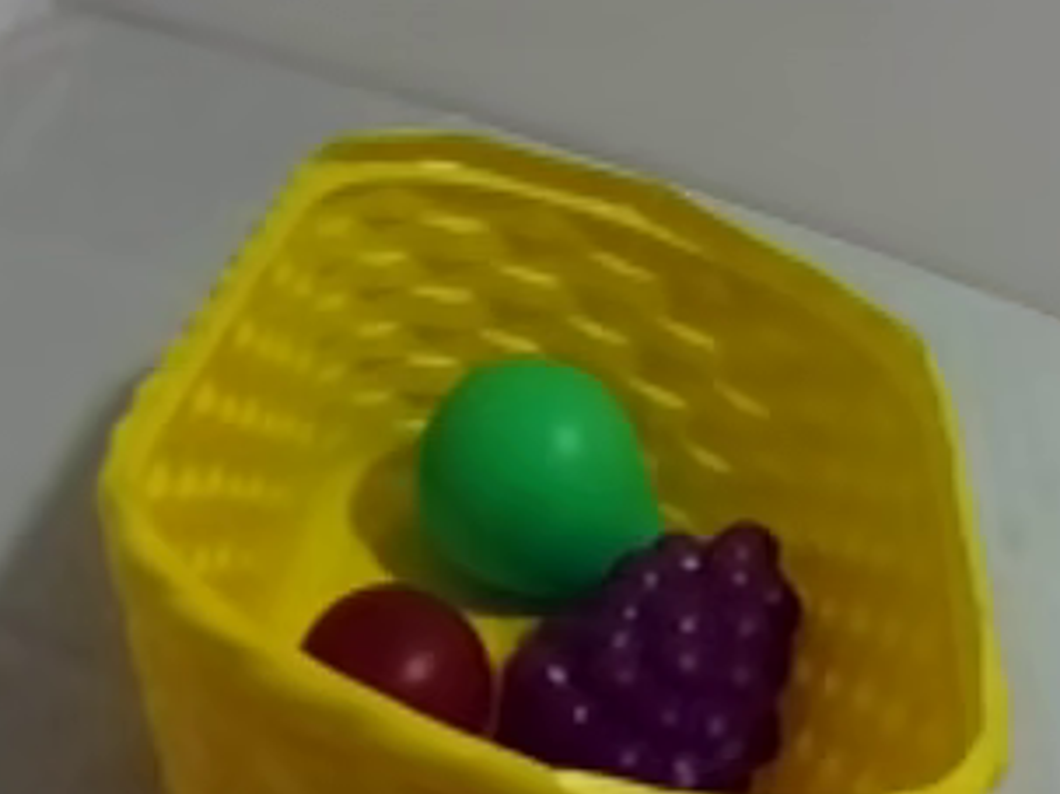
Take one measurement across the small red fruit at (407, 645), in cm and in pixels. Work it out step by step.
Physical size: about 4.2 cm
Edges: (331, 607), (491, 687)
Apparent size = sqrt((491 - 331)^2 + (687 - 607)^2) = 179 px
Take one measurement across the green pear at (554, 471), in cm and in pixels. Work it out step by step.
Physical size: about 6.3 cm
Edges: (422, 516), (637, 444)
Apparent size = sqrt((637 - 422)^2 + (516 - 444)^2) = 227 px
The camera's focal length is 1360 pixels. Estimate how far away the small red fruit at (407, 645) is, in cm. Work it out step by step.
Distance from the camera = focal length * physical size / apparent size = 1360 * 4.2 / 179 = 31.9 cm
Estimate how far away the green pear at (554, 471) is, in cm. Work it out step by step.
Distance from the camera = focal length * physical size / apparent size = 1360 * 6.3 / 227 = 37.7 cm
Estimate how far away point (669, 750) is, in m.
0.304
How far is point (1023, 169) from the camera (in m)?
0.627
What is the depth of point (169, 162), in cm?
56.8
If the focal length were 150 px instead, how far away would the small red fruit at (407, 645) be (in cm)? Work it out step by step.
Distance from the camera = focal length * physical size / apparent size = 150 * 4.2 / 179 = 3.5 cm
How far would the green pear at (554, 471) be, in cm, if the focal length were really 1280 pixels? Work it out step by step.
Distance from the camera = focal length * physical size / apparent size = 1280 * 6.3 / 227 = 35.5 cm
